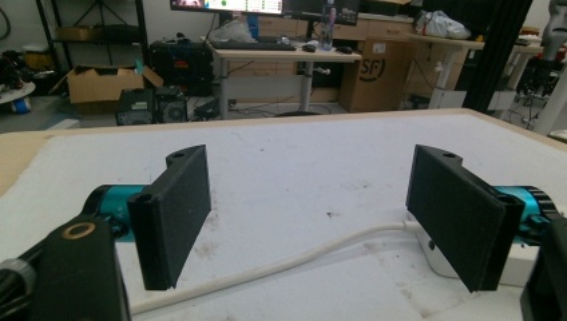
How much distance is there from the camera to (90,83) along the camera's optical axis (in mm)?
2064

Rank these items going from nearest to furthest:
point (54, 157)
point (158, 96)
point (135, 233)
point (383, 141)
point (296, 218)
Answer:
point (135, 233)
point (296, 218)
point (54, 157)
point (383, 141)
point (158, 96)

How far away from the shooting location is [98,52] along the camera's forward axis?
8.787 ft

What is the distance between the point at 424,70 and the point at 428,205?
3099 mm

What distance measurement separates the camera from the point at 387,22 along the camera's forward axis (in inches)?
105.26

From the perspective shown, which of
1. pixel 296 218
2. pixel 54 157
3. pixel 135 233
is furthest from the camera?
pixel 54 157

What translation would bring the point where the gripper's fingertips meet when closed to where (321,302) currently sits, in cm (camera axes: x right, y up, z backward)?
(1.7, -9.4, -9.3)

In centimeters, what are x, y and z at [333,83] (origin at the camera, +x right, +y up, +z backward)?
(48.9, 75.7, -285.3)

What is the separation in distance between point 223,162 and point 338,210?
160 millimetres

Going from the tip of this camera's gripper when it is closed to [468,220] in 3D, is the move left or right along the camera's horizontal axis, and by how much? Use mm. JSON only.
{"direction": "right", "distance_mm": 40}

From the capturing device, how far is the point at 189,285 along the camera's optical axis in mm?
209

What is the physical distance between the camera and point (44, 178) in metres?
0.312

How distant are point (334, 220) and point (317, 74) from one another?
2.637 metres

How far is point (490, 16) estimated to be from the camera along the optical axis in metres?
2.054

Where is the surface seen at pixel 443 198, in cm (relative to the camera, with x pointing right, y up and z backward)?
(4.9, -1.2, -8.9)

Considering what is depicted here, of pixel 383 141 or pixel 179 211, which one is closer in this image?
pixel 179 211

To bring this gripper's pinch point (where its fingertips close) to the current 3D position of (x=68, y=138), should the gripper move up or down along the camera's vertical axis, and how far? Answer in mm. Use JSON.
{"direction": "up", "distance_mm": 38}

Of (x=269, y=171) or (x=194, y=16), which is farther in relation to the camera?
(x=194, y=16)

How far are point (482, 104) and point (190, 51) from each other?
222.5cm

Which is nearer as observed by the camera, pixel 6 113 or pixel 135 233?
pixel 135 233

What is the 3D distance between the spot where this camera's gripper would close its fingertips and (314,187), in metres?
0.227

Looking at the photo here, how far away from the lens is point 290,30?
8.020ft

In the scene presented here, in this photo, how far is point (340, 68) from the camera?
280.0 cm

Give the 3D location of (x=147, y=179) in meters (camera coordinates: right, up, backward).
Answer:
(-0.153, -0.022, -0.325)

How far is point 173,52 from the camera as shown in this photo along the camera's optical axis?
8.238ft

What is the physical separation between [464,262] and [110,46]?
3274 millimetres
